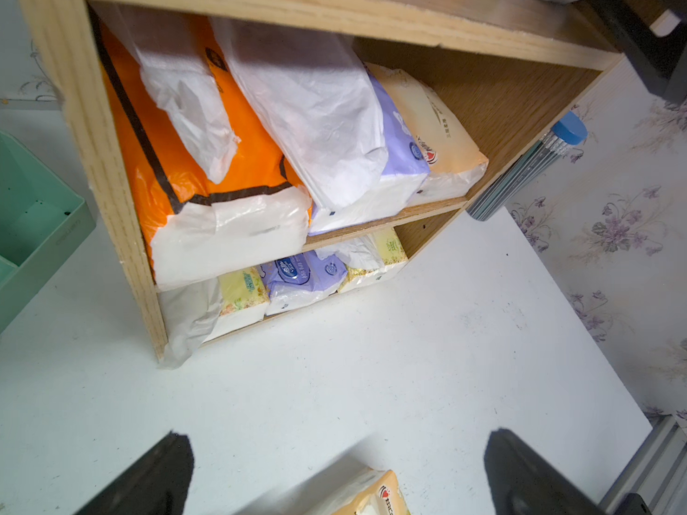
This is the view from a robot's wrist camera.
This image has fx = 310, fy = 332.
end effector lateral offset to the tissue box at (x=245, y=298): left: 9 centimetres
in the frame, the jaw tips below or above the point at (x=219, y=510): above
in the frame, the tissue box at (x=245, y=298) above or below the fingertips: above
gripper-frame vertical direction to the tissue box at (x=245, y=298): down
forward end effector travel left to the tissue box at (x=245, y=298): 20 centimetres
